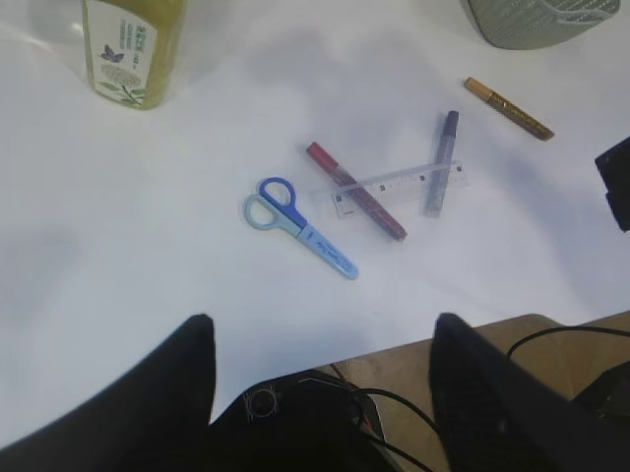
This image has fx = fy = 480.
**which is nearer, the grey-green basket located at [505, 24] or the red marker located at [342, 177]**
The red marker.

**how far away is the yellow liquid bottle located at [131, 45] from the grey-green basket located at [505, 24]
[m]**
0.433 metres.

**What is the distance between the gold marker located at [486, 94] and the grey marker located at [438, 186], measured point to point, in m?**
0.145 metres.

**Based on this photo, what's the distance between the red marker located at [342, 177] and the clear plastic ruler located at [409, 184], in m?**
0.078 metres.

